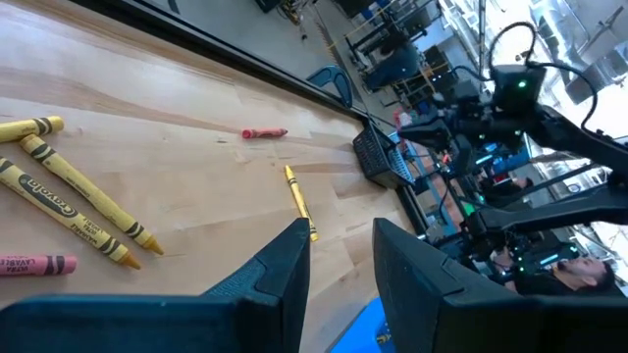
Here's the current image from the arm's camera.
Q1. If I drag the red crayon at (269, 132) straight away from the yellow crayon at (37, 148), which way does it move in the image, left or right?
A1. Right.

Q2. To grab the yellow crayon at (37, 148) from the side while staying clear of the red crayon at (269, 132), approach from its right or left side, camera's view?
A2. Left.

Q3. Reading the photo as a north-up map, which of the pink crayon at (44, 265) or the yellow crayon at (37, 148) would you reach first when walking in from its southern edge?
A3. The pink crayon.

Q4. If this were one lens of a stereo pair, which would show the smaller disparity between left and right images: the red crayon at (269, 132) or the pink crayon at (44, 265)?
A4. The red crayon.

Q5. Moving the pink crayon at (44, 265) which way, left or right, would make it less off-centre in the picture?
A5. Right.

